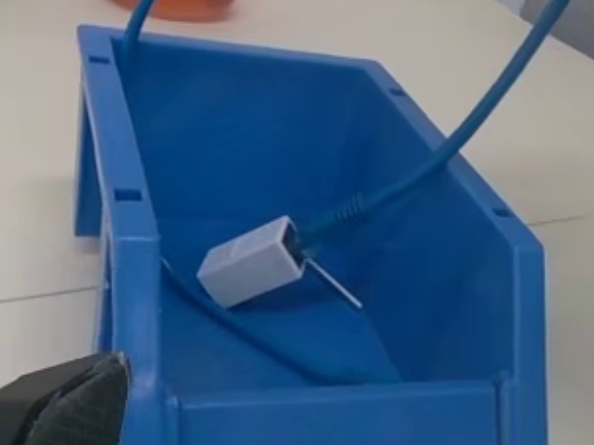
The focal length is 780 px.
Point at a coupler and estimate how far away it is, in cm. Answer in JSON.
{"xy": [255, 261], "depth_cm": 28.5}
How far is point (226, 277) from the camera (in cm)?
29.0
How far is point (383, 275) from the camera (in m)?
0.30
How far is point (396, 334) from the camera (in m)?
0.29
